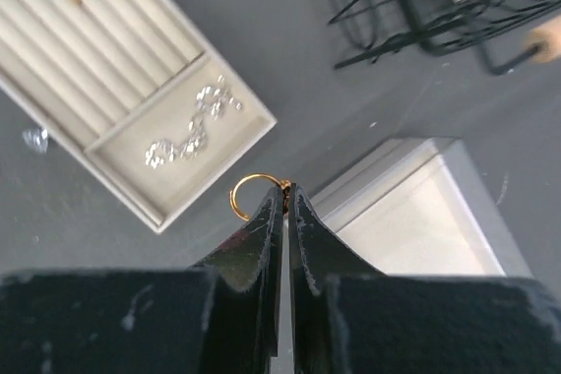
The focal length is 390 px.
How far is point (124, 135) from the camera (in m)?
0.316
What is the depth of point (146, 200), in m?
0.318
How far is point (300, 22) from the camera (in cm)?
36.2
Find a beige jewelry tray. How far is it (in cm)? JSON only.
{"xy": [88, 44], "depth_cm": 29.8}
